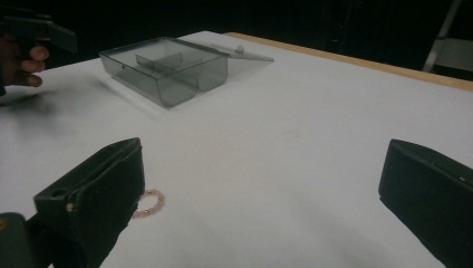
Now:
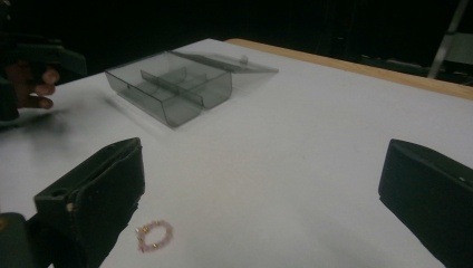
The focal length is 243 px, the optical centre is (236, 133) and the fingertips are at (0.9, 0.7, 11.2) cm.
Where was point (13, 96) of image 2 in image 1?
[1, 71]
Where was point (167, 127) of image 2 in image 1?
[162, 108]
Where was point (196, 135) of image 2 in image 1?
[191, 115]
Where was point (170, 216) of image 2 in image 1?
[162, 186]
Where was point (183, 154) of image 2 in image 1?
[177, 132]
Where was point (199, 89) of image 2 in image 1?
[195, 73]
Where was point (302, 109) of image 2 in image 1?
[298, 94]
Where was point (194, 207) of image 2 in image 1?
[187, 178]
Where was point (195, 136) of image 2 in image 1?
[190, 116]
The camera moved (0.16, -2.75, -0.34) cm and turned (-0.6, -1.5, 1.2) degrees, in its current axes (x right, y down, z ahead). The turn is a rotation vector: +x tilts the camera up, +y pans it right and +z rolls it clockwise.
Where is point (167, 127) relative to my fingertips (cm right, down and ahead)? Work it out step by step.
Match in image 1: (162, 108)
Lens distortion: small
Without the rotation = (162, 108) rotated by (0.6, 1.5, -1.2) degrees = (168, 107)
Shift in y = 107 − 127 = -20 px
Pixels from centre = 107 − 133 = -26 px
Depth = (focal length × move down − pixels from centre × move ahead) / shift = (243 × (-2.75) − (-26) × (-0.34)) / (-20) = (-668.25 − 8.84) / (-20) = -677.09 / (-20) = 33.9 cm
Right of the camera = (x − centre x) × depth / focal length = (167 − 236) × 33.9 / 243 = -9.6 cm
Down from the camera = (y − centre y) × depth / focal length = (127 − 133) × 33.9 / 243 = -0.8 cm
From the fingertips = (right, down, depth) − fingertips = (-9.6, -0.8, 33.9) − (0.9, 0.7, 11.2) = (-10.5, -1.5, 22.7) cm
Between the fingers? no
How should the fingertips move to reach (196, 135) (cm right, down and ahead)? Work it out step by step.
Match in image 1: (191, 115)
Lens distortion: small
Without the rotation = (191, 115) rotated by (0.6, 1.5, -1.2) degrees = (197, 113)
Shift in y = 113 − 135 = -22 px
Pixels from centre = 113 − 133 = -20 px
Depth = (focal length × move down − pixels from centre × move ahead) / shift = (243 × (-2.75) − (-20) × (-0.34)) / (-22) = (-668.25 − 6.8) / (-22) = -675.05 / (-22) = 30.7 cm
Right of the camera ≈ -4.9 cm
Down from the camera ≈ 0.2 cm
From the fingertips = (right, down, depth) − fingertips = (-4.9, 0.2, 30.7) − (0.9, 0.7, 11.2) = (-5.8, -0.5, 19.5) cm
Between the fingers? no
